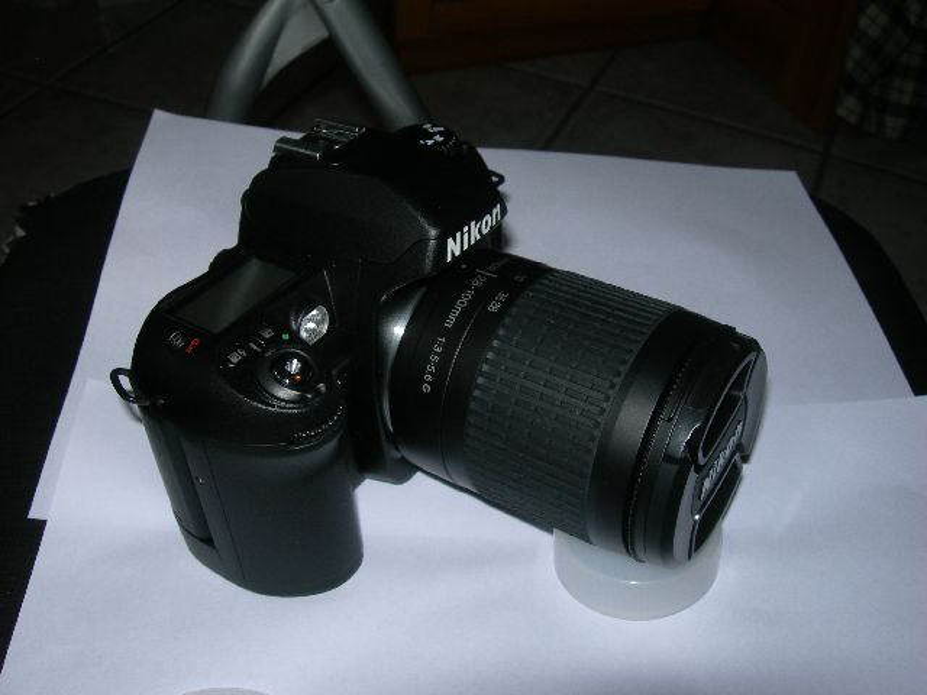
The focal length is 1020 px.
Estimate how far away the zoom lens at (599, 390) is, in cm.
28.1
